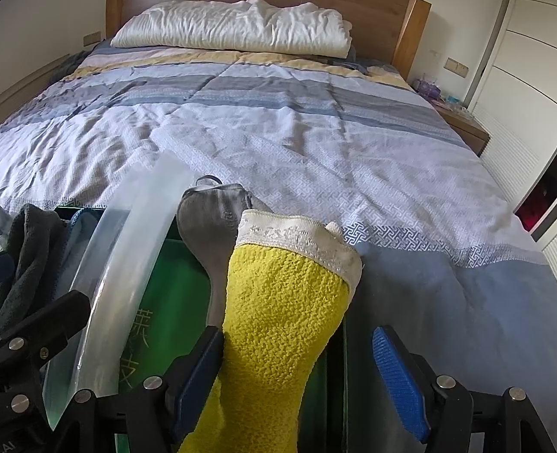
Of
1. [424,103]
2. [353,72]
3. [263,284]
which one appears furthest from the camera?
[353,72]

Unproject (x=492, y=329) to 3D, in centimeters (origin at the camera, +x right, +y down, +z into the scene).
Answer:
(21.7, 9.8, 19.1)

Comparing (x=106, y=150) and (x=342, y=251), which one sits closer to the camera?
(x=342, y=251)

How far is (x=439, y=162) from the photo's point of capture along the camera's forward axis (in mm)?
408

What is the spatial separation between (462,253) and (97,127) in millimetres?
631

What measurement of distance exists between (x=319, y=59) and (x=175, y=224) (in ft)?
3.274

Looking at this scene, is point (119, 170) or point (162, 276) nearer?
point (162, 276)

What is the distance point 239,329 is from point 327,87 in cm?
68.5

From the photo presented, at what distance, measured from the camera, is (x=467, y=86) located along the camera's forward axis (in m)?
1.230

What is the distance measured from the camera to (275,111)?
0.469 m

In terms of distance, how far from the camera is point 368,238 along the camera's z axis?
0.821ft

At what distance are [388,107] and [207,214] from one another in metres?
0.598

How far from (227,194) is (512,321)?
1.058 ft

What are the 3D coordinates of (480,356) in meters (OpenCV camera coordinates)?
(0.186, 0.114, 0.170)

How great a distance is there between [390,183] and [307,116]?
218mm

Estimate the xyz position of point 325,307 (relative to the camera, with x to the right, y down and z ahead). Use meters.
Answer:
(0.024, 0.041, 0.129)

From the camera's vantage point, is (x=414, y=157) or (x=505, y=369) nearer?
(x=505, y=369)

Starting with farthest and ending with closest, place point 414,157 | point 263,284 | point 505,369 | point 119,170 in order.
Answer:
point 414,157 → point 119,170 → point 505,369 → point 263,284

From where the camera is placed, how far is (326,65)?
2.922 feet

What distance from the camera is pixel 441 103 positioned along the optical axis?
3.937 feet

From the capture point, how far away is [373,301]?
19.9 centimetres

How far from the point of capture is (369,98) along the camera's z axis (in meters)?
0.636

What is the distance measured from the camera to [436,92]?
1223mm
